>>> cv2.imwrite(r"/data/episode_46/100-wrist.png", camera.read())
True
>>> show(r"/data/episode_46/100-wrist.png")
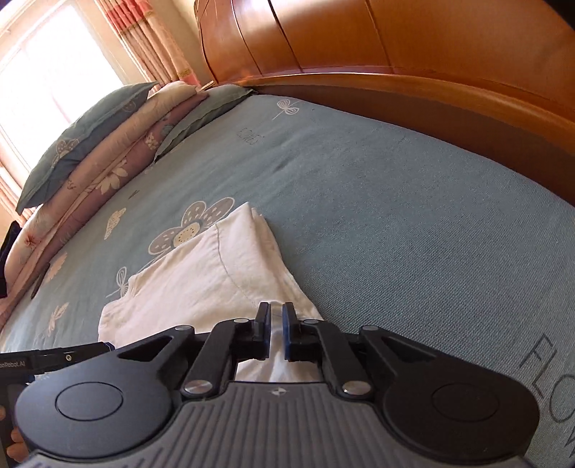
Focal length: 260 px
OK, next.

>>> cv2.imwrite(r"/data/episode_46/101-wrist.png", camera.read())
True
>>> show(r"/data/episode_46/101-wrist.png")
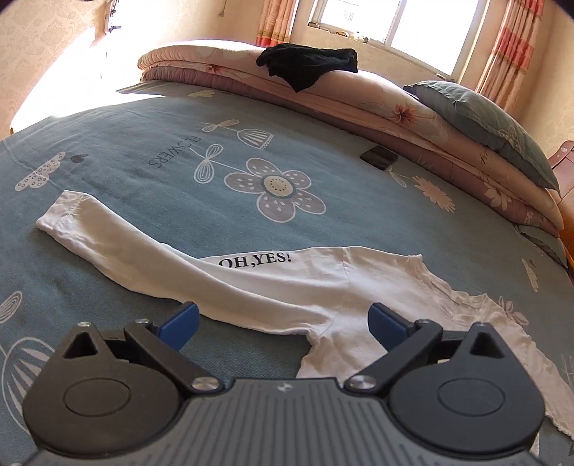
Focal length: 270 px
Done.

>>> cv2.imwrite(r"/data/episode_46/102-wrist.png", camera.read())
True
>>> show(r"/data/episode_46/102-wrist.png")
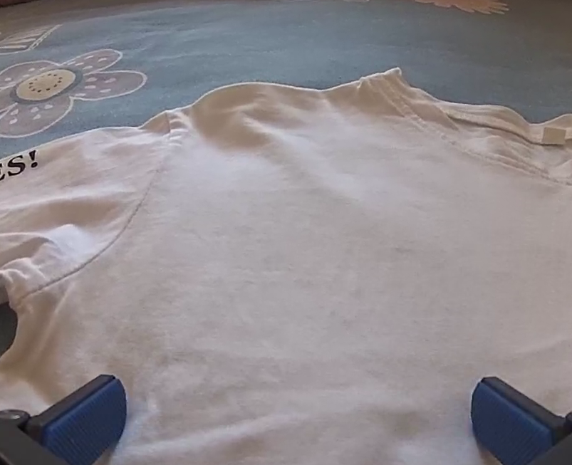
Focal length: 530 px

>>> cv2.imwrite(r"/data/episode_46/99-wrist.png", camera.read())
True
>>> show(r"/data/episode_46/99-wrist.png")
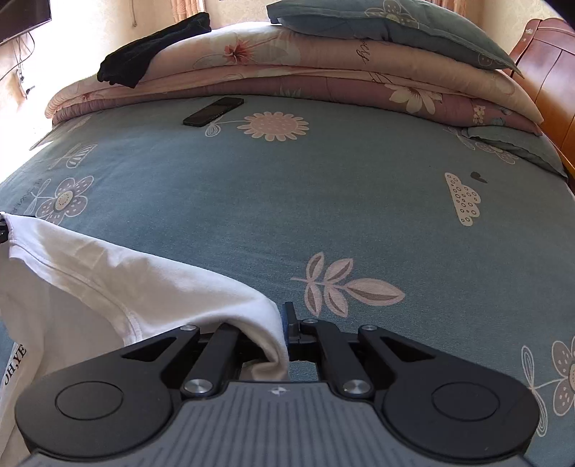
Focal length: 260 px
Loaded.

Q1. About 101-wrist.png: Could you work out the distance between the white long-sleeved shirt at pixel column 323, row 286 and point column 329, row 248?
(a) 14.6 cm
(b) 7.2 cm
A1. (b)

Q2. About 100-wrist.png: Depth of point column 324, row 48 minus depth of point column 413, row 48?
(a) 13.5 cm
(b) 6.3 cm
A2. (a)

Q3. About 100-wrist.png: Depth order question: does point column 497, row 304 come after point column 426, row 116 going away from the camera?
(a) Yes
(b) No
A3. (b)

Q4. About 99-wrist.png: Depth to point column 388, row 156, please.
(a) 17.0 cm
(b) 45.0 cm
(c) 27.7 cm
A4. (b)

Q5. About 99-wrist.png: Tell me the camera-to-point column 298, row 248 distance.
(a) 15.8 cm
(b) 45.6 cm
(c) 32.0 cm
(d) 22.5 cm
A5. (c)

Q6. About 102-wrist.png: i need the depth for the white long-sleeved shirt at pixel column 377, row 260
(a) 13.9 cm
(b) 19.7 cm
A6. (b)

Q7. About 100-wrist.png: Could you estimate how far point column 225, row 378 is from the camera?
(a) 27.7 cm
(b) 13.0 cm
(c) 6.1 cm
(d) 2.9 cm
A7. (c)

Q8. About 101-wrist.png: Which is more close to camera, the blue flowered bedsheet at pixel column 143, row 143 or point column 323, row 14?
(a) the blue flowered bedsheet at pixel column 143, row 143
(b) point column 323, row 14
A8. (a)

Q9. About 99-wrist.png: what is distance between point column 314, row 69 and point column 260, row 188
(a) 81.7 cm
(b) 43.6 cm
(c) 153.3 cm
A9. (b)

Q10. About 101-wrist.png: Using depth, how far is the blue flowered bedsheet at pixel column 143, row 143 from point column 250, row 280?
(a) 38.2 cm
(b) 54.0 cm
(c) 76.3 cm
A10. (a)

